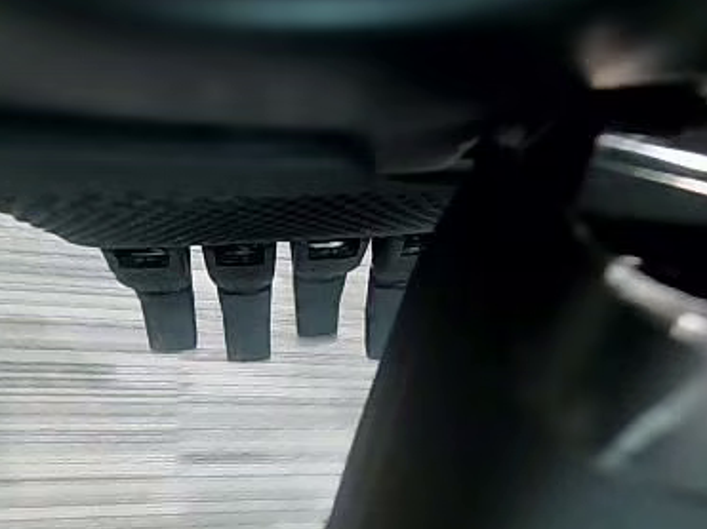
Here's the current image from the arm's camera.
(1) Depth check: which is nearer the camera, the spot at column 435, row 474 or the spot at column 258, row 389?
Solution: In the depth comparison of the spot at column 435, row 474 and the spot at column 258, row 389, the closer one is the spot at column 435, row 474.
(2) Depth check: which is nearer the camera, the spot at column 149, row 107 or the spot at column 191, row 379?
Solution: In the depth comparison of the spot at column 149, row 107 and the spot at column 191, row 379, the closer one is the spot at column 149, row 107.
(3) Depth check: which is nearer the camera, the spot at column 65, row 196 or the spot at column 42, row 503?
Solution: In the depth comparison of the spot at column 65, row 196 and the spot at column 42, row 503, the closer one is the spot at column 65, row 196.
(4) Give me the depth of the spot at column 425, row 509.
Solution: Measured from the camera, the spot at column 425, row 509 is 7.1cm away.
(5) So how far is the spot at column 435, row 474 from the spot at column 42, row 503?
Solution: The 3D distance between the spot at column 435, row 474 and the spot at column 42, row 503 comes to 53.4cm.
